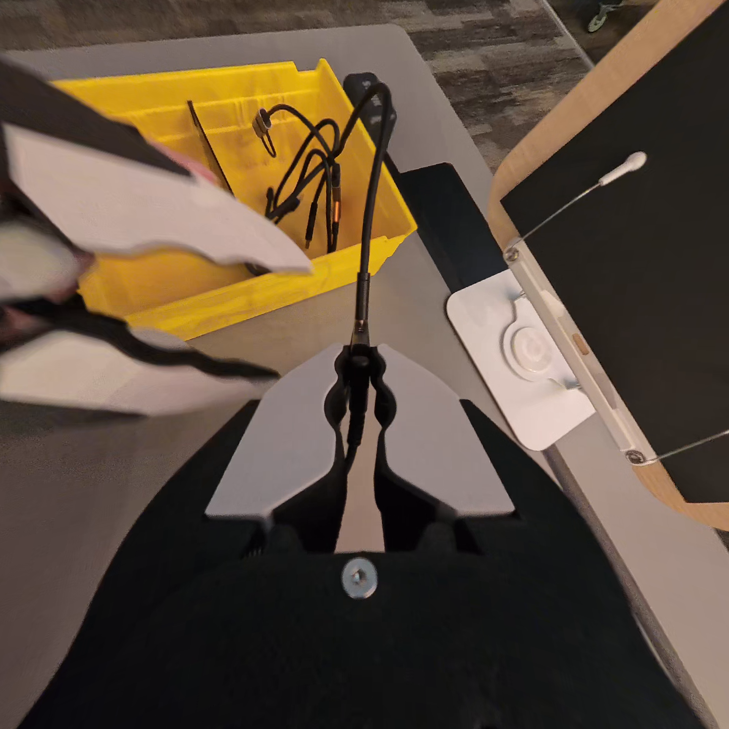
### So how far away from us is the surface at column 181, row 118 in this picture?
~11.8 in

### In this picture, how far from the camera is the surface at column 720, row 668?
~14.4 in

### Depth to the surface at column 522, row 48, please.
~73.1 in

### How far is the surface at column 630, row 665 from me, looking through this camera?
~1.7 in

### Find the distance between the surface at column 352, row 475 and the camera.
~12.8 in

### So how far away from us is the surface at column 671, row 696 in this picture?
~1.6 in

